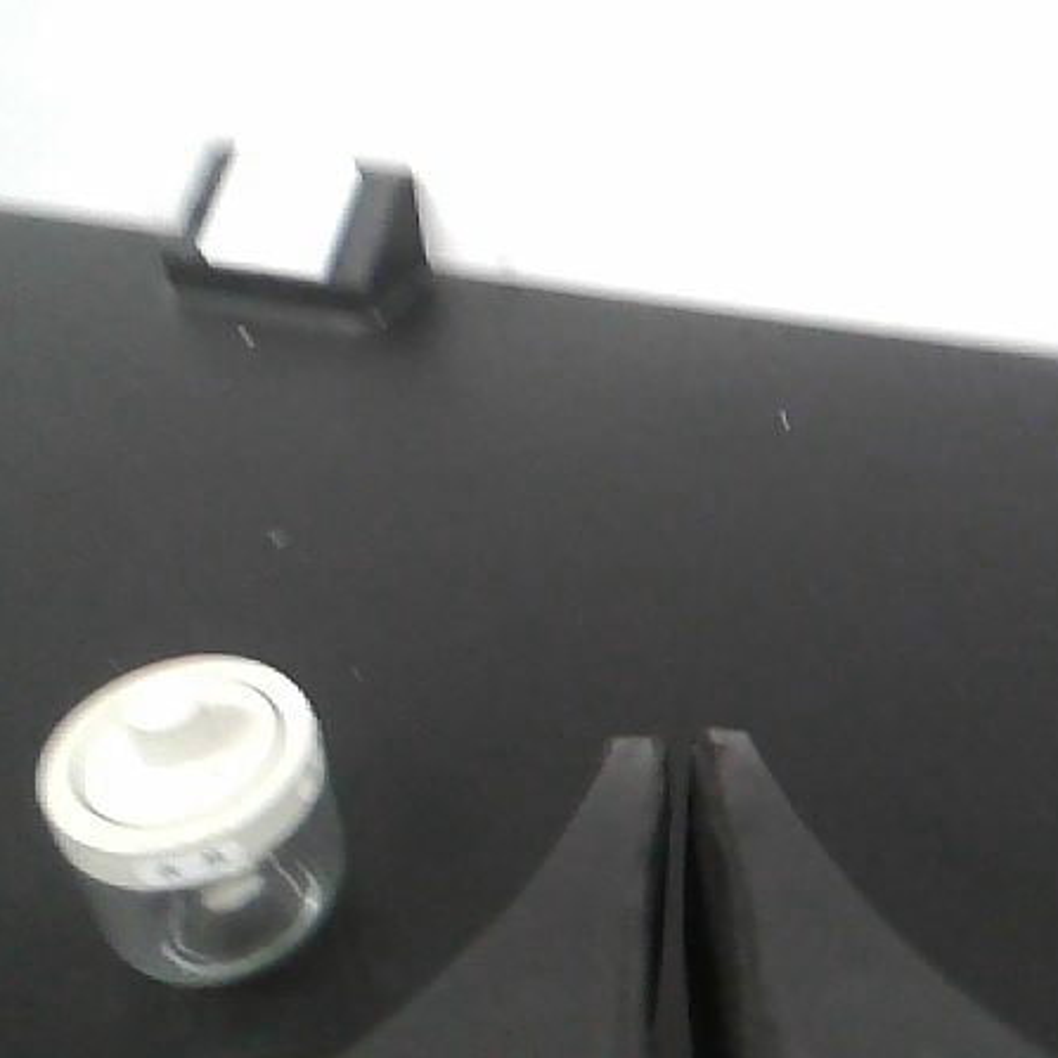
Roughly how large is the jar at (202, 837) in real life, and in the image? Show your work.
Real span ≈ 10.6 cm
Endpoints: (145, 666), (249, 976)
Apparent span = √((249 − 145)² + (976 − 666)²) = 327 px
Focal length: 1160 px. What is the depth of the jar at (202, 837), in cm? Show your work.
Depth = focal length × real span / apparent span = 1160 × 10.6 / 327 = 37.6 cm
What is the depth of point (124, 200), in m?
0.866
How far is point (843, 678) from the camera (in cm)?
50.3
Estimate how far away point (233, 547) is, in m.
0.573
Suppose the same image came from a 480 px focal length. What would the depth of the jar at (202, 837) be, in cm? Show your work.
Depth = focal length × real span / apparent span = 480 × 10.6 / 327 = 15.6 cm
